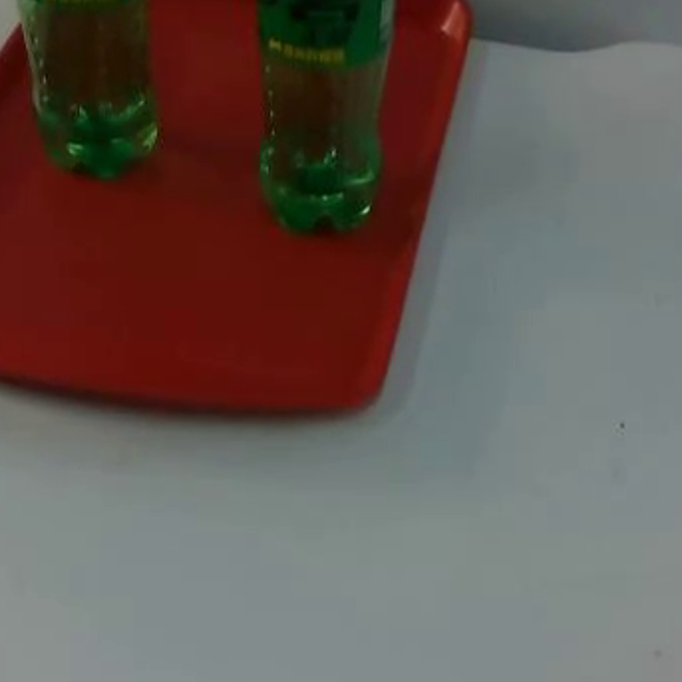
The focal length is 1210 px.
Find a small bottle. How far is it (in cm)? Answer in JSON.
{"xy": [84, 8], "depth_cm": 56.4}
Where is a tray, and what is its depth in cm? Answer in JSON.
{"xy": [156, 287], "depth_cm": 57.8}
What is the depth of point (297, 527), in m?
0.485
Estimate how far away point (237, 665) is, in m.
0.445
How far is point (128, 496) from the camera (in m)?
0.498
